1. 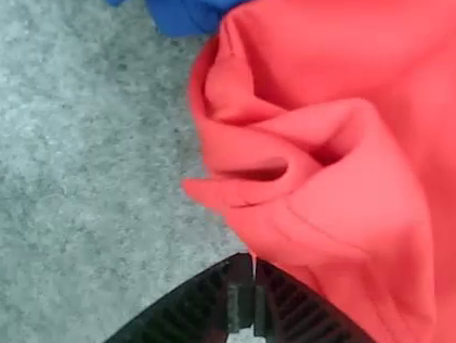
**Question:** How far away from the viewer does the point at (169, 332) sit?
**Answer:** Somewhere near 100 millimetres.

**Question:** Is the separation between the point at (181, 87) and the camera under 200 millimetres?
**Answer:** yes

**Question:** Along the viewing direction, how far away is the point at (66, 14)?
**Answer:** Around 138 millimetres.

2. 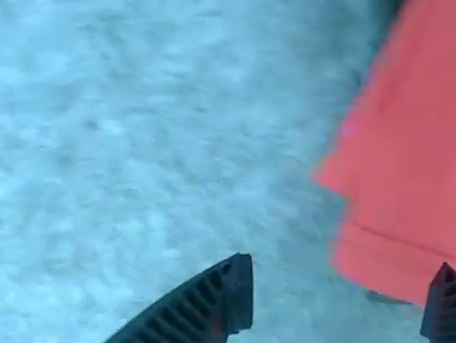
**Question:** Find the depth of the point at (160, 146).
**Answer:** Estimated at 186 millimetres.

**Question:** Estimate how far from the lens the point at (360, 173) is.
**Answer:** Looks like 175 millimetres.

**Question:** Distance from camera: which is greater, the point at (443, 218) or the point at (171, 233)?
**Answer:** I'd go with the point at (171, 233).

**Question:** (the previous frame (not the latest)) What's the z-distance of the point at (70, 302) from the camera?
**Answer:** The depth is 180 millimetres.

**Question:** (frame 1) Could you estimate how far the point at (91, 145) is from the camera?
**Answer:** I'd estimate 153 millimetres.

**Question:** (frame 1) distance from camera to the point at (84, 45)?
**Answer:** Around 140 millimetres.

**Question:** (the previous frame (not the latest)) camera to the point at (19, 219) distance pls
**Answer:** Depth: 167 millimetres.

